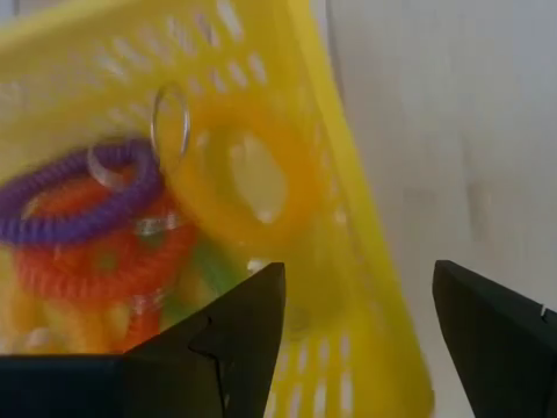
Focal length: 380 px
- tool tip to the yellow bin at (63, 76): 5.4 inches.
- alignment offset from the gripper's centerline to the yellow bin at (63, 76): 4.4 inches to the left, 2.2 inches up.
